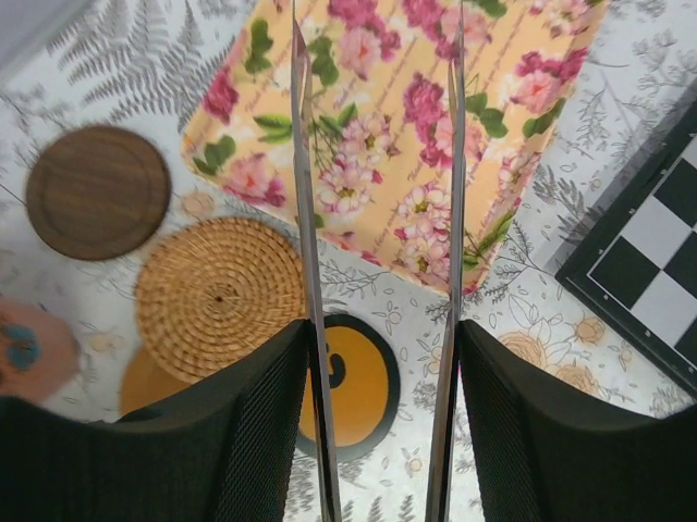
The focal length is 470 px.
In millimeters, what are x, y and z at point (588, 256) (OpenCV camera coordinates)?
(154, -3, 286)

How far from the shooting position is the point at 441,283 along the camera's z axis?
298 mm

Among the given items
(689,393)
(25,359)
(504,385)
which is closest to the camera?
(504,385)

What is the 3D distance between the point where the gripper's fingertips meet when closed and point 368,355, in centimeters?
15.9

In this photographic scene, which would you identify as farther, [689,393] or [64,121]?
[64,121]

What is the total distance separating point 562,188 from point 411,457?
20.7cm

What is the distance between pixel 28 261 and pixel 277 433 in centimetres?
28.9

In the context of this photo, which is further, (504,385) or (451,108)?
(451,108)

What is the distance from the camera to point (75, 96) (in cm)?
33.1

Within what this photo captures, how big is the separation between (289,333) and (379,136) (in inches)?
8.52

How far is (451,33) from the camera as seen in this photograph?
0.32m

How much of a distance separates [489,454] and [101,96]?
340mm

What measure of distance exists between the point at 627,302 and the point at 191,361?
274 mm

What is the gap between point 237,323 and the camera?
0.971 ft

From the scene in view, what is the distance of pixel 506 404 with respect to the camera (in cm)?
8.4

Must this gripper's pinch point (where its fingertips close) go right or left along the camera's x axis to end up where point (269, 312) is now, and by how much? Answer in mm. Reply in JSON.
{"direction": "left", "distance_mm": 60}

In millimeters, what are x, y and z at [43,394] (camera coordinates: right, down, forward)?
(-163, 72, 265)

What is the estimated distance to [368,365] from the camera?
30.1 cm

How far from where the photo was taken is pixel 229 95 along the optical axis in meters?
0.32

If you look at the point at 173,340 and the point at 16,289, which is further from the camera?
the point at 16,289

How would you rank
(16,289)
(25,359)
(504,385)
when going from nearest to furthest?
1. (504,385)
2. (25,359)
3. (16,289)

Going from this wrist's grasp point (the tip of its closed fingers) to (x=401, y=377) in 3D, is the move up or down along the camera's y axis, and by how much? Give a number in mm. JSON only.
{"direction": "down", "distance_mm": 55}

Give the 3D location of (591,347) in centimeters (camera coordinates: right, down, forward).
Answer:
(16.3, 5.8, 29.9)

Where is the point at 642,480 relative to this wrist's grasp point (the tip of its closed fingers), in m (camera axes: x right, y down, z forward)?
(0.018, 0.002, -0.105)

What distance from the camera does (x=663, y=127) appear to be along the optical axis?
315mm

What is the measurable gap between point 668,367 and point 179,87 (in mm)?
370

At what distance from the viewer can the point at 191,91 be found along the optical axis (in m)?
0.33
